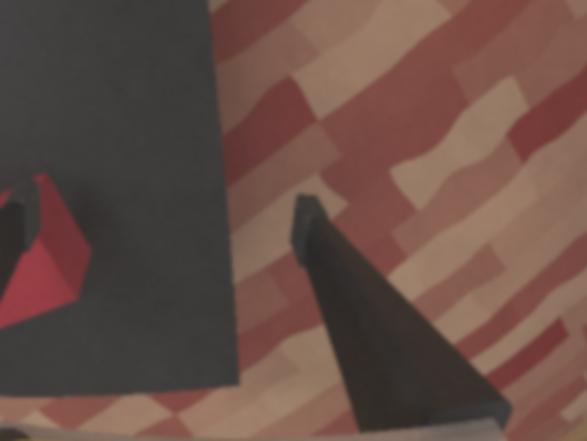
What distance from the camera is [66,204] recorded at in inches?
7.26

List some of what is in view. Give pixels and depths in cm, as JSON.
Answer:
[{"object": "box", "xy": [12, 82], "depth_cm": 16.3}, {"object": "cube", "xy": [44, 265], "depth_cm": 15.7}]

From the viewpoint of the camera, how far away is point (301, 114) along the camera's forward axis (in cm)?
27.8

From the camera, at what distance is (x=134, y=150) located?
0.181m

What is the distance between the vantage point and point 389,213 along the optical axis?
0.312m

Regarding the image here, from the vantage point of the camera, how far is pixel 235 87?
0.871 ft

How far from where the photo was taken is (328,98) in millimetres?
278
